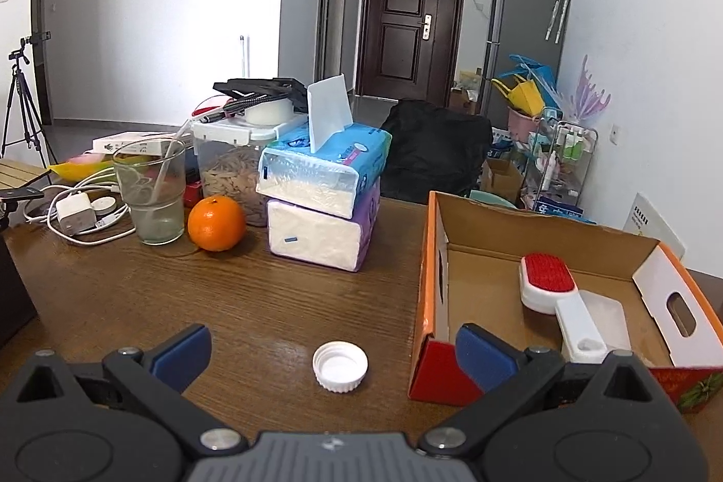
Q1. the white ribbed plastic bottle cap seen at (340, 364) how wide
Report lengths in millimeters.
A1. Roughly 42 millimeters.

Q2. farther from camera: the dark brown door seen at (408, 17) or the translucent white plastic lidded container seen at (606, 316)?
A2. The dark brown door.

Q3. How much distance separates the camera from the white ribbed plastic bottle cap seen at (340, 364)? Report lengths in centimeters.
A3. Roughly 28.2 centimeters.

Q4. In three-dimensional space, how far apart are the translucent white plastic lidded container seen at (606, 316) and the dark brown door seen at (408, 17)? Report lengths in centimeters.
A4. Roughly 449.5 centimeters.

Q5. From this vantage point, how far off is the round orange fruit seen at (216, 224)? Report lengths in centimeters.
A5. Roughly 39.2 centimeters.

